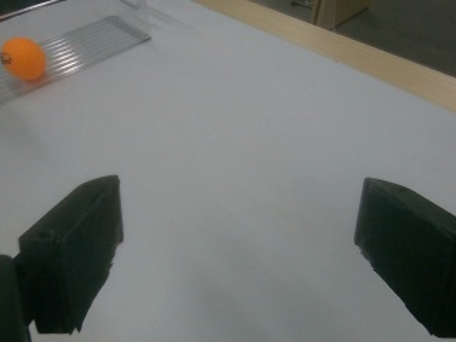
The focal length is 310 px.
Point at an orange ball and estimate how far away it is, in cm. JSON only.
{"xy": [23, 59], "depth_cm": 30.1}
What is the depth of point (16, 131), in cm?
27.9
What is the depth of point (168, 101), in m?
0.300
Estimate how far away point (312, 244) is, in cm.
20.0
